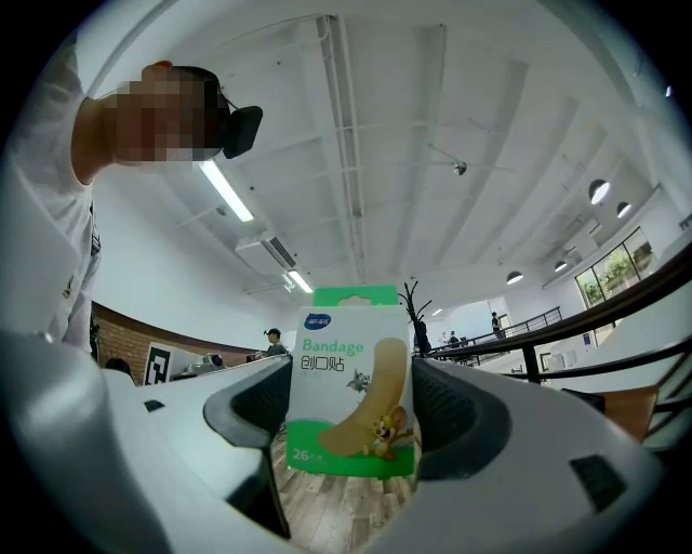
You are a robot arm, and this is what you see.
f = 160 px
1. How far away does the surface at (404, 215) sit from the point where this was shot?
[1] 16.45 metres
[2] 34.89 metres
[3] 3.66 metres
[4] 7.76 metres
[3]
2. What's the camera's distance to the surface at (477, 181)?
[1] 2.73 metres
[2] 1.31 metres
[1]
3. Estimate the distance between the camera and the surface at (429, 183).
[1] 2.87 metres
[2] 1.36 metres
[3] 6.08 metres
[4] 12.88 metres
[1]
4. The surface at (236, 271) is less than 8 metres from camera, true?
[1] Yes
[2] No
[1]
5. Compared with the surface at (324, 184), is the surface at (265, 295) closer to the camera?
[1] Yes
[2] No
[2]
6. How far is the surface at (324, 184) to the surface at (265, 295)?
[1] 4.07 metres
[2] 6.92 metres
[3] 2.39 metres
[1]
